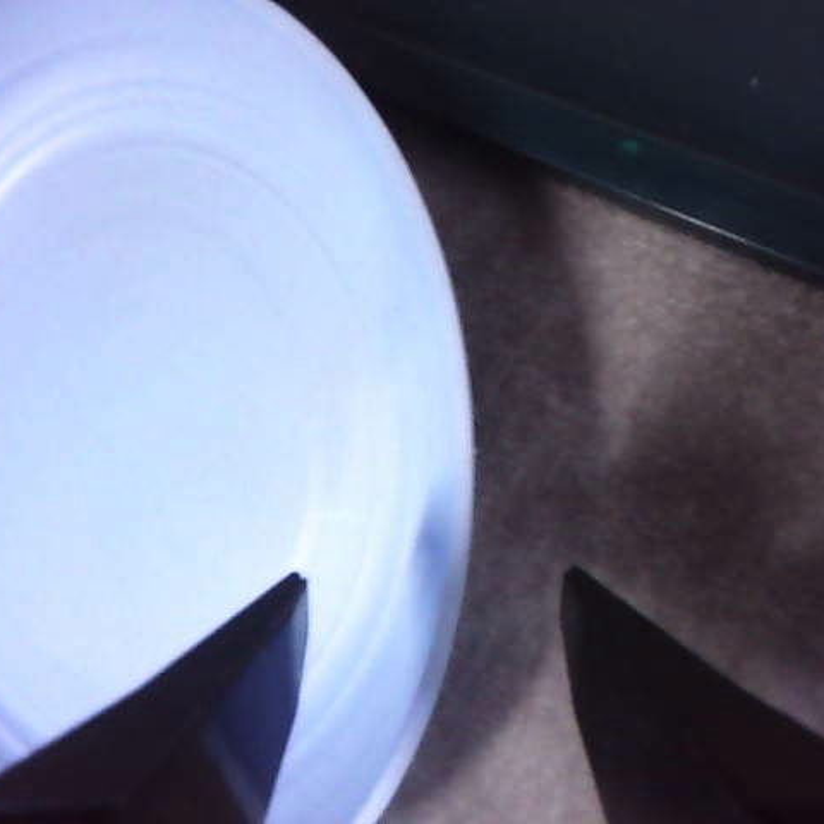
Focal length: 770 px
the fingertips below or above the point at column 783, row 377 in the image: below
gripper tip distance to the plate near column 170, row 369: 8.3 centimetres
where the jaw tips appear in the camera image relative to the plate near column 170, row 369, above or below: below
